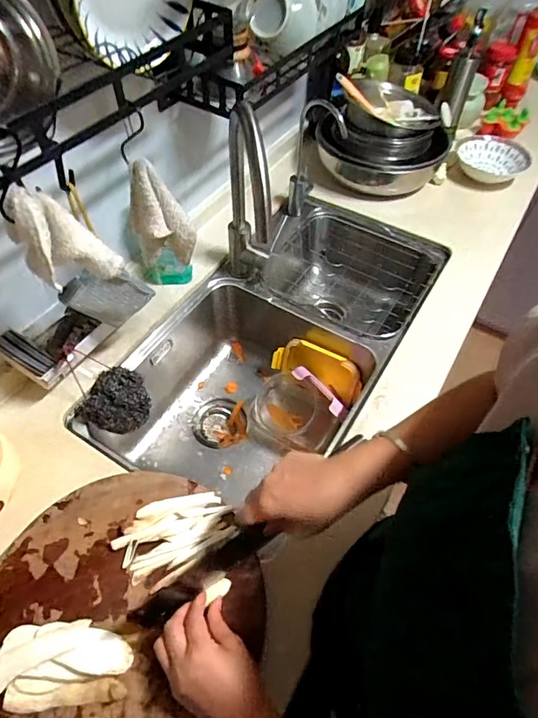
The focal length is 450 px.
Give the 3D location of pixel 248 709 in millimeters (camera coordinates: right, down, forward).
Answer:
(-18, 320, 407)

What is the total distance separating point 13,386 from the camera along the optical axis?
0.70 metres

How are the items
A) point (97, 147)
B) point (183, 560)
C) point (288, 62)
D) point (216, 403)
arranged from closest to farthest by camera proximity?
point (183, 560) → point (97, 147) → point (288, 62) → point (216, 403)

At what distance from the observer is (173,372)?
91.2 cm

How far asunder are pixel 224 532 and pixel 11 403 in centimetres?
39.7

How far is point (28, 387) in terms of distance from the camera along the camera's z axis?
2.328ft

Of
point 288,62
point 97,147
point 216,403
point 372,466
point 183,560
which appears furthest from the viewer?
point 216,403

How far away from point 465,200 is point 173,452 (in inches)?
33.13

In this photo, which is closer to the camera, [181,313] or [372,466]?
[372,466]

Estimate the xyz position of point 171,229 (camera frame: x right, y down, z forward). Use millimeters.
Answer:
(-132, -175, 604)

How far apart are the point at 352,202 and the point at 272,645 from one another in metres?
0.86

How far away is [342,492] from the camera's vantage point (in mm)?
435

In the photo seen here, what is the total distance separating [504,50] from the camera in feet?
3.55

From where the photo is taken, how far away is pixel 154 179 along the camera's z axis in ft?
1.85

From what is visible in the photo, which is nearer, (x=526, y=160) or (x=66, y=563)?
(x=66, y=563)

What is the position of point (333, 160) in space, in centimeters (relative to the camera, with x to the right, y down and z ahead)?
(14.0, -43.0, 96.5)

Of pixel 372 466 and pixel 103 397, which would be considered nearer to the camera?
pixel 372 466

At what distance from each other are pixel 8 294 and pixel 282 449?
1.792ft

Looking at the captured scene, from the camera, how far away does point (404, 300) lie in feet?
3.17

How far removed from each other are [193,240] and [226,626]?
0.48 m

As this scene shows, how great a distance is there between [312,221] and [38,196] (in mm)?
658

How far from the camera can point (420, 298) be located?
853 mm

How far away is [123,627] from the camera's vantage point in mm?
494
